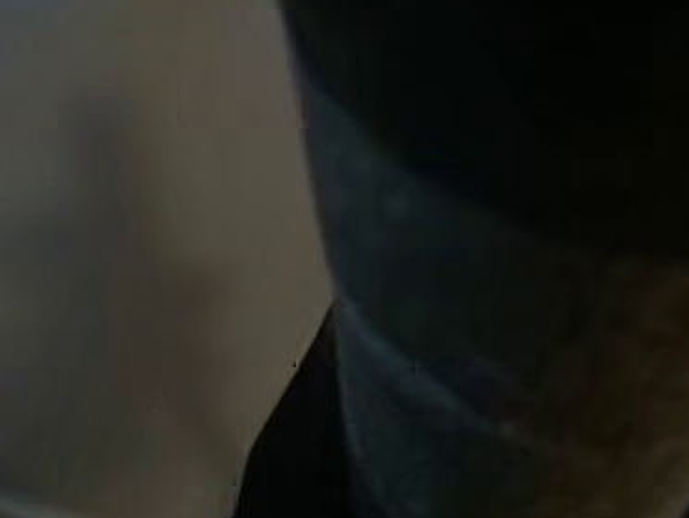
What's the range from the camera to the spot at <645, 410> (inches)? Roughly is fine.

Roughly 2 in.

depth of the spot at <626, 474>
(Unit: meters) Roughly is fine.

Roughly 0.05 m.

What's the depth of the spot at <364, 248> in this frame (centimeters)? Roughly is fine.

Roughly 5 cm.

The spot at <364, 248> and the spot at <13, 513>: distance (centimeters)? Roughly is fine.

Roughly 59 cm.

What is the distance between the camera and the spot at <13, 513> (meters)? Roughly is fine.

Roughly 0.57 m.

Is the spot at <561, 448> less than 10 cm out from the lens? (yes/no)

Yes.

